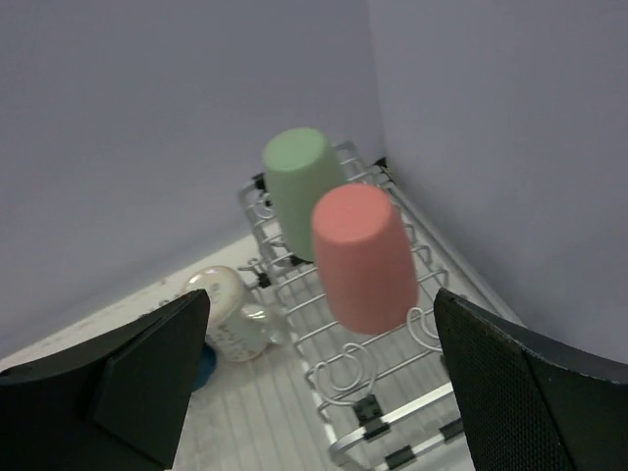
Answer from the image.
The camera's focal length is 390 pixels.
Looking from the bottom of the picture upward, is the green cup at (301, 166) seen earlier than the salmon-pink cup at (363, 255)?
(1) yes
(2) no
(2) no

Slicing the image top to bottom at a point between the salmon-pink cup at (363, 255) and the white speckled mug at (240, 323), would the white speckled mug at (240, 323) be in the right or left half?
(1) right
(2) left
(2) left

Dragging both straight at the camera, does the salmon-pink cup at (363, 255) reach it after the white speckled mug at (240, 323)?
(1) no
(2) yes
(1) no

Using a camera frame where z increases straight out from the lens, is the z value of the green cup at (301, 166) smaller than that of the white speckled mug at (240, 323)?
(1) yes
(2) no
(1) yes

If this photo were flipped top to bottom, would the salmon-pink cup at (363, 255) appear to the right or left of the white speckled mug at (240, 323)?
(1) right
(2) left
(1) right

